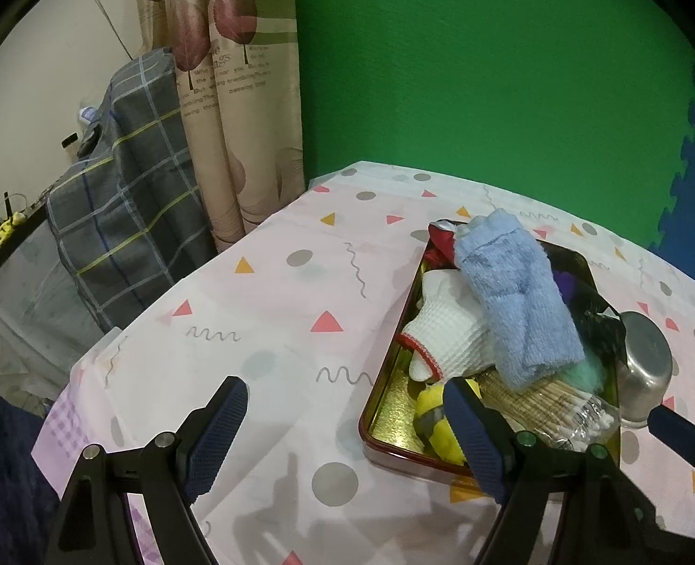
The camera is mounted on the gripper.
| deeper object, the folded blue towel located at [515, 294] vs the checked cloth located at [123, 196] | checked cloth |
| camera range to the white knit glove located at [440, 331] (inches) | 7.1 |
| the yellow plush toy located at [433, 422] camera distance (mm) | 150 |
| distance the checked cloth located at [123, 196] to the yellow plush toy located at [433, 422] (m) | 0.662 |
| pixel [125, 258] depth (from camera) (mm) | 506 |
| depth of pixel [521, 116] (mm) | 348 |
